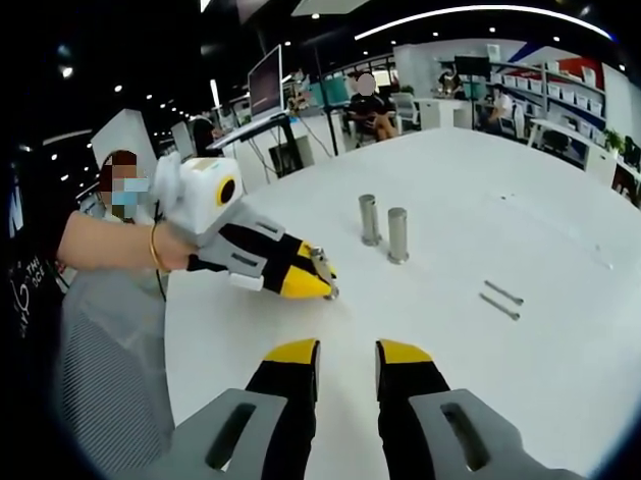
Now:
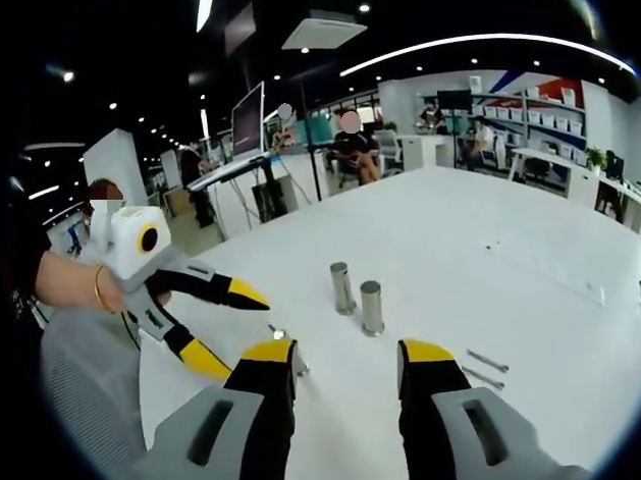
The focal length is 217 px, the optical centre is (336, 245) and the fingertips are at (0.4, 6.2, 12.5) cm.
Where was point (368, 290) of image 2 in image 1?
[396, 215]
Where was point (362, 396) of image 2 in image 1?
[389, 317]
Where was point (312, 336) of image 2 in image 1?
[340, 264]
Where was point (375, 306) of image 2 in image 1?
[401, 235]
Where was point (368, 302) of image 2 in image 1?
[394, 231]
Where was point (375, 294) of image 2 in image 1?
[402, 219]
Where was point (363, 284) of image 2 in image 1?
[390, 210]
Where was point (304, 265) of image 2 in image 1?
[329, 207]
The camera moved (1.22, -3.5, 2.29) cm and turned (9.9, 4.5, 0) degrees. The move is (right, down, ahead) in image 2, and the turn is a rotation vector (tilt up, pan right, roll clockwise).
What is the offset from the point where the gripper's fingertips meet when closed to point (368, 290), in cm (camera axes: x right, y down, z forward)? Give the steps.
In image 1: (396, 215)
Lens distortion: too large to triangulate
Depth by eye ≈ 19.4 cm
Right of the camera = (x − centre x) × depth / focal length = (368 − 336) × 19.4 / 217 = 2.9 cm
Down from the camera = (y − centre y) × depth / focal length = (290 − 245) × 19.4 / 217 = 4.0 cm
Offset = (right, down, depth) − fingertips = (2.9, 4.0, 19.4) − (0.4, 6.2, 12.5) = (2.5, -2.2, 6.9) cm
Is that point where the fingertips would close? no
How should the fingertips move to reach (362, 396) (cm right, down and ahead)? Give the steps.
In image 1: (389, 317)
Lens distortion: too large to triangulate
Depth by eye ≈ 15.9 cm
Right of the camera ≈ 2.3 cm
Down from the camera ≈ 13.6 cm
Offset = (right, down, depth) − fingertips = (2.3, 13.6, 15.9) − (0.4, 6.2, 12.5) = (1.9, 7.4, 3.4) cm
Is that point where the fingertips would close? no
